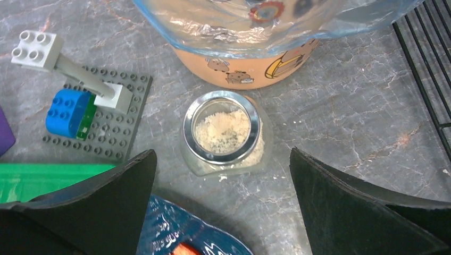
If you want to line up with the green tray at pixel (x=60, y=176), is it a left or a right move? left
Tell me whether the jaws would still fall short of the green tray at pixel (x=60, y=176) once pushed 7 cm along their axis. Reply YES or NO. NO
